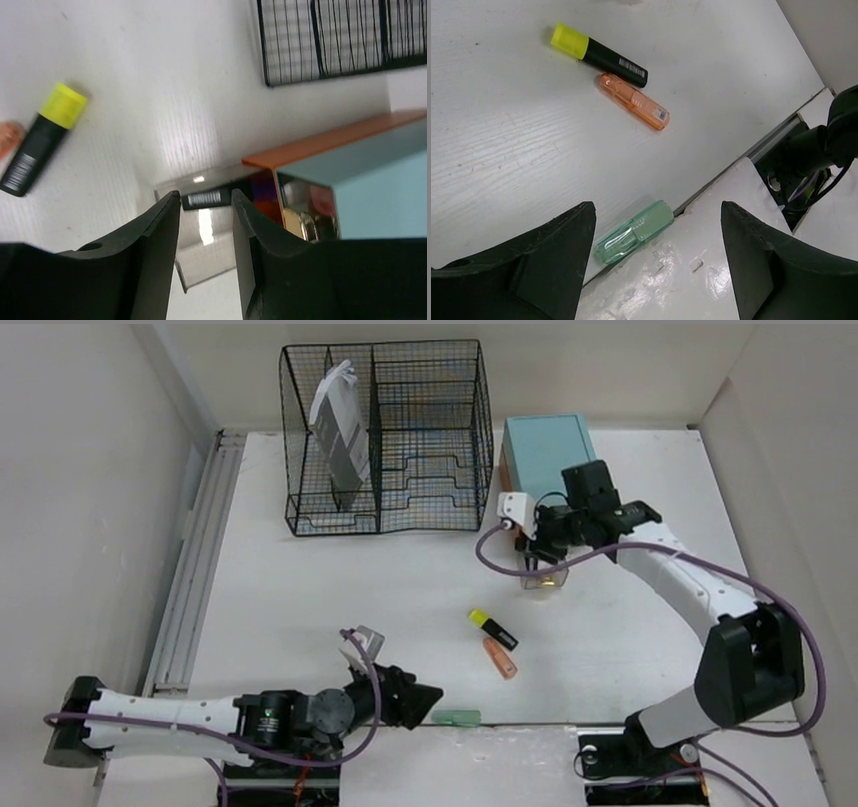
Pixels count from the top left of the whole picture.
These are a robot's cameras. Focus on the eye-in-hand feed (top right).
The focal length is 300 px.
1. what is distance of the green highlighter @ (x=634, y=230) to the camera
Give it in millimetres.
Roughly 262mm.
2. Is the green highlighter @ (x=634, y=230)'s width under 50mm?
Yes.
